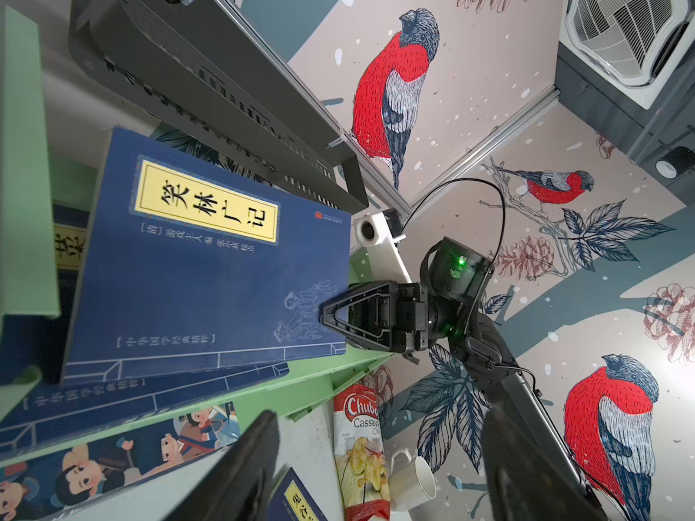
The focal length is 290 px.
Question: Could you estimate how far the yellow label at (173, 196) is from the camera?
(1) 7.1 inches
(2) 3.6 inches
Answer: 1

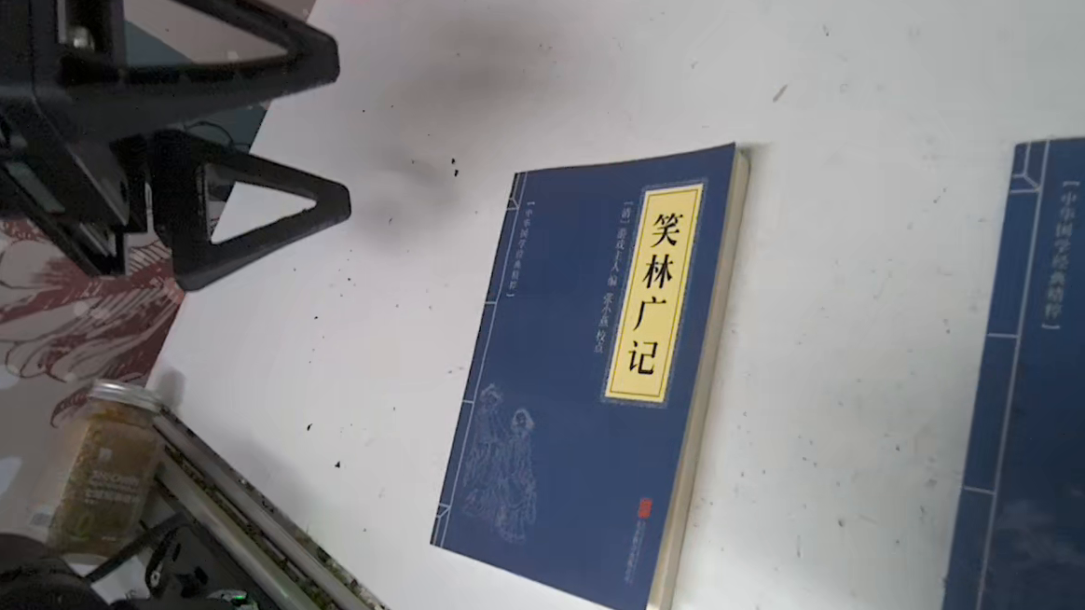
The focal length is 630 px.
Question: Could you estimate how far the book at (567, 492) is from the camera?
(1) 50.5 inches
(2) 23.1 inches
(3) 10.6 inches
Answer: 3

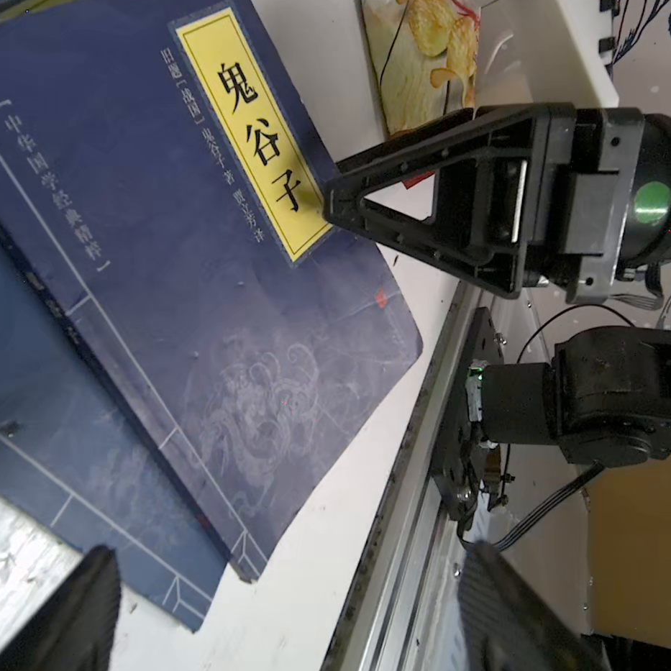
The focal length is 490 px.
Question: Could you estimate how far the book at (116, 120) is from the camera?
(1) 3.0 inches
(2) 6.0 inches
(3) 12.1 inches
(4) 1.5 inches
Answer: 2

